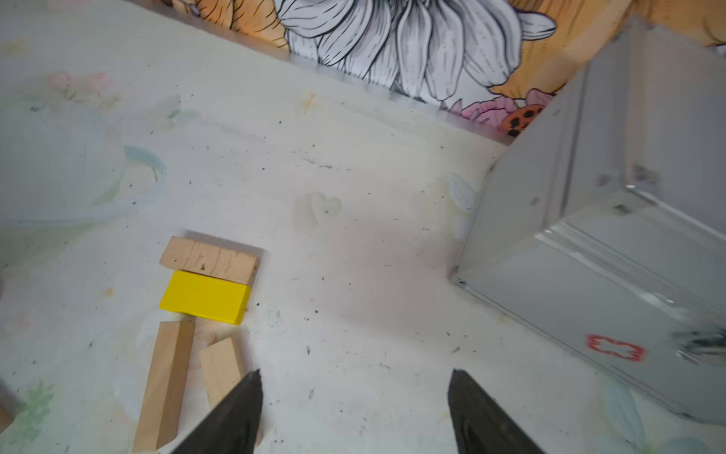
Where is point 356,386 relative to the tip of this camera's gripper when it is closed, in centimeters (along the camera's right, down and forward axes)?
(0.1, 6.4, 11.9)

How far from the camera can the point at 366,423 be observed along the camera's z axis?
0.674ft

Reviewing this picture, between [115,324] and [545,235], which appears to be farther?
[115,324]

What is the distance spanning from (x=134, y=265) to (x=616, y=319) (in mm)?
379

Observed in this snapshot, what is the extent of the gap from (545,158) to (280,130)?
0.860 feet

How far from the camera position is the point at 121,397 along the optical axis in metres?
0.191

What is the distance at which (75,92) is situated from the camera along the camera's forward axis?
277mm

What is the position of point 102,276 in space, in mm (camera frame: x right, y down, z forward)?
(-217, 28, 217)

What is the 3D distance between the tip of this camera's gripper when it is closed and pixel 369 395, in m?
0.138

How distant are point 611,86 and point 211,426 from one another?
10.20 inches

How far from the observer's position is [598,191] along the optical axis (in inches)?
4.99

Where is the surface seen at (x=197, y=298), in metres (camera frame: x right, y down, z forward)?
(-0.129, 0.045, 0.208)

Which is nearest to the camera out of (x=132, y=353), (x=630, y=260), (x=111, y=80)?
(x=630, y=260)

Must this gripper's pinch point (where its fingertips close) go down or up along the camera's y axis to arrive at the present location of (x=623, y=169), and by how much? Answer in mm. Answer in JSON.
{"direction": "up", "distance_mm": 82}

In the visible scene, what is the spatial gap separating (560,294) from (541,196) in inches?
2.76

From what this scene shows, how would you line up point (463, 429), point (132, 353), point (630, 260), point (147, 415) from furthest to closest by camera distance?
point (132, 353), point (147, 415), point (630, 260), point (463, 429)

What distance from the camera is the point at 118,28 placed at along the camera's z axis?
1.049 feet

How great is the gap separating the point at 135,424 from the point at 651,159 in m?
0.349

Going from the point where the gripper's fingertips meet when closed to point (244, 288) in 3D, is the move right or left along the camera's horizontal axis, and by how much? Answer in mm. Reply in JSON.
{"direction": "left", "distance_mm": 94}

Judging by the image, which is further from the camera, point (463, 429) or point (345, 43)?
point (345, 43)

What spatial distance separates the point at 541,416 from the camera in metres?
0.225

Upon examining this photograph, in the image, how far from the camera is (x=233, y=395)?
0.078m

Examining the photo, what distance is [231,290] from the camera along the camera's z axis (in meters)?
0.213

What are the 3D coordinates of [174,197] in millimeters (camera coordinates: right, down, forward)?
(-179, -39, 250)

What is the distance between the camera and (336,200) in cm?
27.4

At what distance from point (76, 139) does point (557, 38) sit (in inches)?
19.78

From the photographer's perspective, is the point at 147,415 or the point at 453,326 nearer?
the point at 147,415
